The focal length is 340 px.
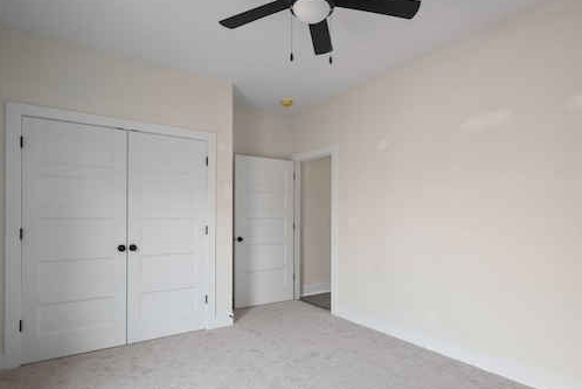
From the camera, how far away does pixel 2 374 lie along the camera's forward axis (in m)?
2.69

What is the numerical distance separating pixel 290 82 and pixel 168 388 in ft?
10.3

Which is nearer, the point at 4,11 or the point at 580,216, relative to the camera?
the point at 580,216

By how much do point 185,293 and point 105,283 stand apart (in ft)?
2.44

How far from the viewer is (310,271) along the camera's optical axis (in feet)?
17.2

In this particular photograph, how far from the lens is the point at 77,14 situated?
2.75m

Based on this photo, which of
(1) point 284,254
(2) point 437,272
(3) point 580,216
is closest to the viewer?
(3) point 580,216

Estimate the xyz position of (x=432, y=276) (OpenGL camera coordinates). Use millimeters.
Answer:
(1305, -752, -3043)

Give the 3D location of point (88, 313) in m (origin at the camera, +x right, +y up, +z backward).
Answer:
(-1.80, -1.07, -3.13)

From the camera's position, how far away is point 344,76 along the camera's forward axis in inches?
147

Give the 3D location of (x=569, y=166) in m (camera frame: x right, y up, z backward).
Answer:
(1.87, 0.19, -2.21)

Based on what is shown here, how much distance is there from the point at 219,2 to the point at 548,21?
2295 millimetres

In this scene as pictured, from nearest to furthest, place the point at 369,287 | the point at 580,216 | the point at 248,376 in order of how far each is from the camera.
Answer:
the point at 580,216 → the point at 248,376 → the point at 369,287

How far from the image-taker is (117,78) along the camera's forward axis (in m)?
3.39

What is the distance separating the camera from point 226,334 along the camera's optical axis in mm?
3499

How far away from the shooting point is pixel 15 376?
2.64 metres

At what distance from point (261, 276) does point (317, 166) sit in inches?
73.8

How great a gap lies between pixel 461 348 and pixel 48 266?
3552 mm

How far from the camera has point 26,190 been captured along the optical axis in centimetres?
294

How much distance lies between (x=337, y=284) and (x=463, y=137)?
87.6 inches

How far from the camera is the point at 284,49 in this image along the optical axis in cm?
316

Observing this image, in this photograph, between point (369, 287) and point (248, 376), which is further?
point (369, 287)

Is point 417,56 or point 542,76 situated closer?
point 542,76
